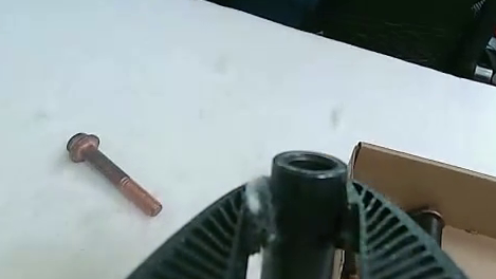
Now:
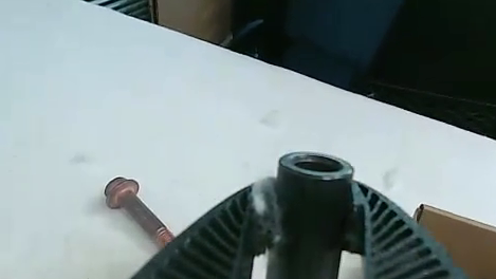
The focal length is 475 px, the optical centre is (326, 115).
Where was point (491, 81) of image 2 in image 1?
[440, 10]
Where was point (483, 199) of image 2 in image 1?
[423, 129]
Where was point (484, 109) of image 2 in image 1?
[435, 37]
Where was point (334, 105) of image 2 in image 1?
[285, 47]
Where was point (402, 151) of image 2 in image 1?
[350, 89]
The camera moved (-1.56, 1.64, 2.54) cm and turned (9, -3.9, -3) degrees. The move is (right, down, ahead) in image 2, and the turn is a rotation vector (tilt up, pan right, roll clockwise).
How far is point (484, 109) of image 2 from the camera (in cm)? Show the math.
In image 1: (435, 37)
Lens distortion: small
Without the rotation = (435, 37) rotated by (-9, 3.9, 3) degrees = (470, 118)
Shift in x = 470 - 484 = -14 px
Pixels from centre = 470 - 326 = 144 px
Depth = (focal length * move right - pixels from centre * move ahead) / shift = (475 * (-1.56) - 144 * 2.54) / (-14) = (-741 - 365.76) / (-14) = -1106.76 / (-14) = 79.1 cm
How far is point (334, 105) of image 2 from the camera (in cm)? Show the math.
In image 1: (285, 47)
Lens distortion: small
Without the rotation = (285, 47) rotated by (-9, 3.9, 3) degrees = (319, 121)
Shift in y = 121 - 105 = 16 px
Pixels from centre = 121 - 115 = 6 px
Depth = (focal length * move down - pixels from centre * move ahead) / shift = (475 * 1.64 - 6 * 2.54) / 16 = (779 - 15.24) / 16 = 763.76 / 16 = 47.7 cm
